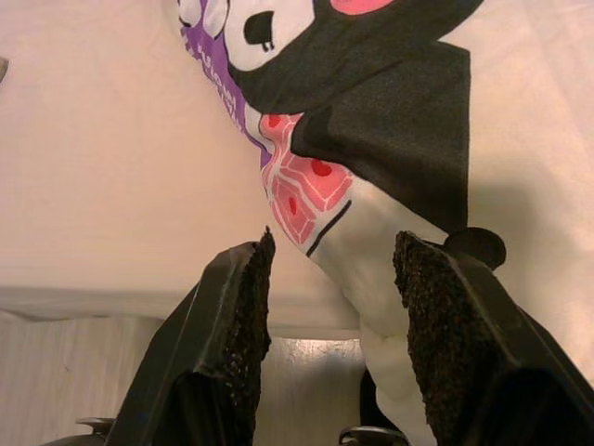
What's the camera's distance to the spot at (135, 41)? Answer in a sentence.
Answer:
Seen from the camera, the spot at (135, 41) lies at a depth of 0.291 m.
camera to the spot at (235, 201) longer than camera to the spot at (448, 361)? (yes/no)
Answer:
Yes
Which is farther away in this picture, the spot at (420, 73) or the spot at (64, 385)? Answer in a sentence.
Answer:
Of the pair the spot at (420, 73) and the spot at (64, 385), the one farther out is the spot at (64, 385).
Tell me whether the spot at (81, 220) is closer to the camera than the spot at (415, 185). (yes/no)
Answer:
No
